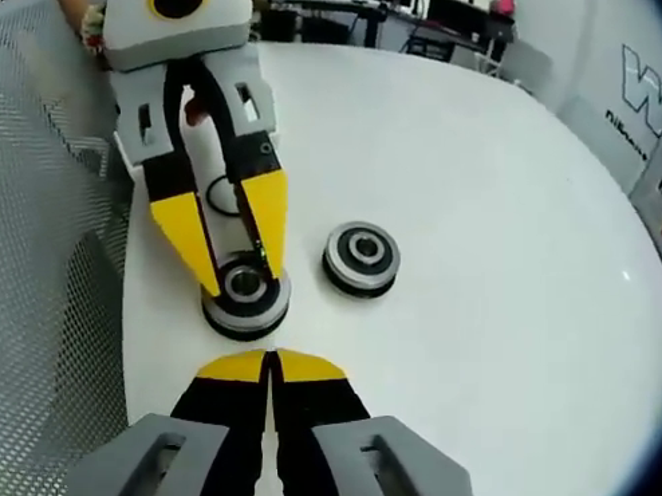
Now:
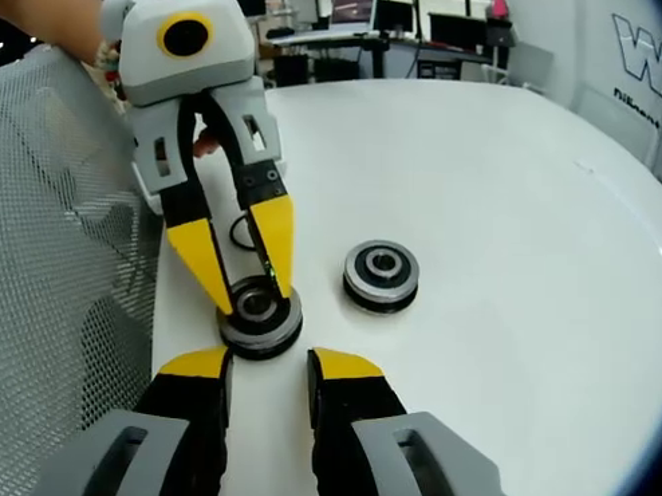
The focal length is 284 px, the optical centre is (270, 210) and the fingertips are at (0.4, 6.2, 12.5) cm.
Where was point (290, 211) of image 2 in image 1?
[284, 188]
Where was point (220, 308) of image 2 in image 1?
[206, 288]
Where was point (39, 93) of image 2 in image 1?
[23, 33]
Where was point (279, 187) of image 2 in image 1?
[272, 161]
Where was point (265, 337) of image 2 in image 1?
[253, 320]
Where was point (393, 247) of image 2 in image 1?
[377, 232]
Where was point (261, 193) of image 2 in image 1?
[254, 168]
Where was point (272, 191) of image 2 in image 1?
[265, 165]
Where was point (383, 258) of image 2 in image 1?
[367, 242]
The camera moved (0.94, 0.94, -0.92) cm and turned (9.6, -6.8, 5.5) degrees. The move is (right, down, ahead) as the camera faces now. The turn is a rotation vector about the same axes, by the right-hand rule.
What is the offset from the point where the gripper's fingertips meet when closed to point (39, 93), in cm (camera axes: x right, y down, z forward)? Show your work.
In image 1: (23, 33)
Lens distortion: too large to triangulate
Estimated depth ≈ 15.7 cm
Right of the camera ≈ -18.5 cm
Down from the camera ≈ -9.4 cm
From the fingertips = (right, down, depth) − fingertips = (-18.5, -9.4, 15.7) − (0.4, 6.2, 12.5) = (-18.9, -15.6, 3.2) cm
Would closing now pinch that exact spot? no
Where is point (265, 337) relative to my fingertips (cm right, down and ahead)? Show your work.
In image 1: (253, 320)
Lens distortion: too large to triangulate
Estimated depth ≈ 11.8 cm
Right of the camera ≈ -0.2 cm
Down from the camera ≈ 5.7 cm
From the fingertips = (right, down, depth) − fingertips = (-0.2, 5.7, 11.8) − (0.4, 6.2, 12.5) = (-0.6, -0.5, -0.7) cm
Would closing now pinch that exact spot? yes
